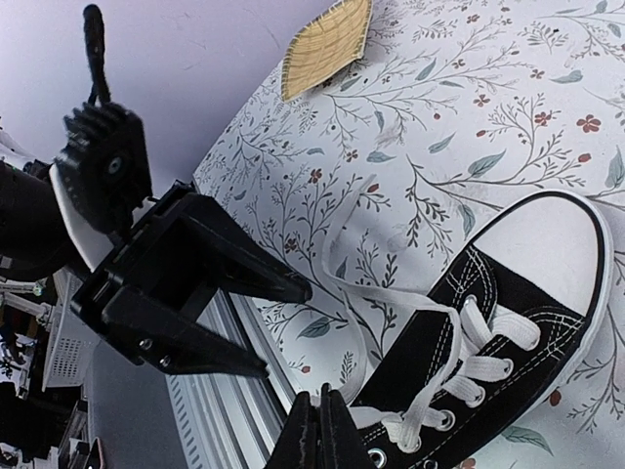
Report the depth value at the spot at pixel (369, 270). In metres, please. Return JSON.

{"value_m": 0.241}

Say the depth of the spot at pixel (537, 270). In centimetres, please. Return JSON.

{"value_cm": 12.2}

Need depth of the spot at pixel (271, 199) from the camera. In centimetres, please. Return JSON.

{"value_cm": 37.4}

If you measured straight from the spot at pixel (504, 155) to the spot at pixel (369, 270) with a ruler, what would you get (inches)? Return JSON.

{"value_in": 5.0}

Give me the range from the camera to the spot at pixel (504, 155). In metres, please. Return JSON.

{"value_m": 0.201}

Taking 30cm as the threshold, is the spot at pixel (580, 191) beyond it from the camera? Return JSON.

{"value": false}

